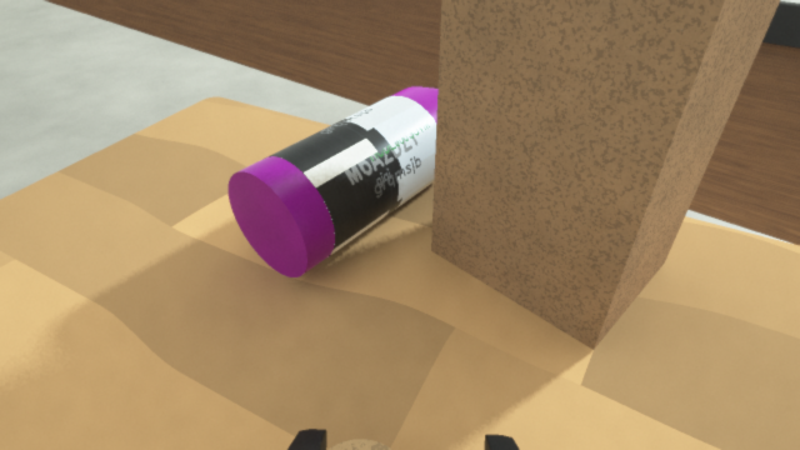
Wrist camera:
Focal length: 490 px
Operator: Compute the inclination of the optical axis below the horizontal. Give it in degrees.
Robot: 38
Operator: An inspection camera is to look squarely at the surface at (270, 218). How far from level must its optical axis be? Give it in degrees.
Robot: 0
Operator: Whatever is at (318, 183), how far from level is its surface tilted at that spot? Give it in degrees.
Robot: 39
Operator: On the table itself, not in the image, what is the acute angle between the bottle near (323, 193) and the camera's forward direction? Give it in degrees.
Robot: 40
